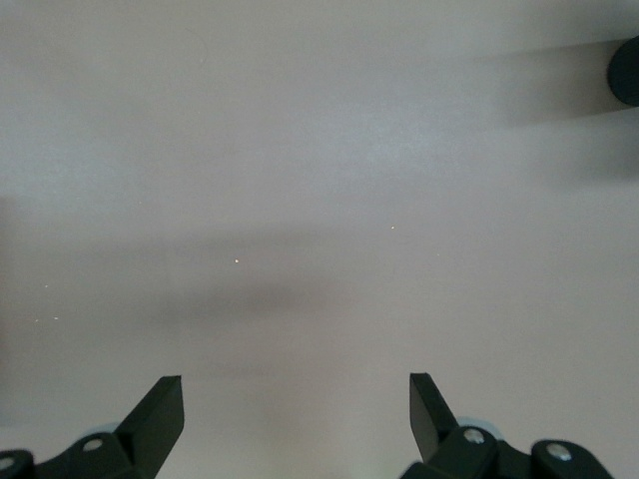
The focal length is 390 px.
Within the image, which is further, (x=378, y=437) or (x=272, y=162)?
(x=378, y=437)

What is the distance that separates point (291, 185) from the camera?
1.909 ft

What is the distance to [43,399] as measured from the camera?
65.0 centimetres

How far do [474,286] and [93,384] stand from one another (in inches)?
25.48

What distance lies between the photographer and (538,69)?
0.547 metres

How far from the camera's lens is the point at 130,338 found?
24.75 inches

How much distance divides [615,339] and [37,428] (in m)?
0.973

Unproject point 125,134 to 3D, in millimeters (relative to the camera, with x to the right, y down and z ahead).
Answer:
(-295, -160, 575)

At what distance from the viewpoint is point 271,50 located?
551mm

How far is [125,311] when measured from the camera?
621 mm

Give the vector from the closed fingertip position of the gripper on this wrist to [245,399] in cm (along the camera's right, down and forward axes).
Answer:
(-11.7, 20.5, 47.8)

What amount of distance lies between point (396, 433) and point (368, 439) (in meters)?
0.048

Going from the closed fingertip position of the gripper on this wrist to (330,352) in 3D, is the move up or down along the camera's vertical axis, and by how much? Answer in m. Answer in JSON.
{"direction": "down", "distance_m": 0.121}

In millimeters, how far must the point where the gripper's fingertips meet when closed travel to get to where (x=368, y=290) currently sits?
451

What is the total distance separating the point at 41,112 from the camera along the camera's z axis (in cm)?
57.2

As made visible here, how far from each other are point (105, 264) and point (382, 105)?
1.623ft

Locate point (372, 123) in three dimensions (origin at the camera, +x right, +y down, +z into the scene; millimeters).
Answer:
(74, -173, 565)

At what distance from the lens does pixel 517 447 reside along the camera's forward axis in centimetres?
64.5

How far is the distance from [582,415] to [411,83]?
1.977ft

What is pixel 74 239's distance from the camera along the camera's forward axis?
603 mm

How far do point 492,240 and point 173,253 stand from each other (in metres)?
0.495

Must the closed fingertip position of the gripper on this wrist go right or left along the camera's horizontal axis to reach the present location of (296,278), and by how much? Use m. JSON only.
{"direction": "left", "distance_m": 0.030}

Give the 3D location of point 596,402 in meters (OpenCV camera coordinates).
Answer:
(0.450, 0.265, 0.628)

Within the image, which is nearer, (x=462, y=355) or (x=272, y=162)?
(x=272, y=162)

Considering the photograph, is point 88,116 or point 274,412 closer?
point 88,116
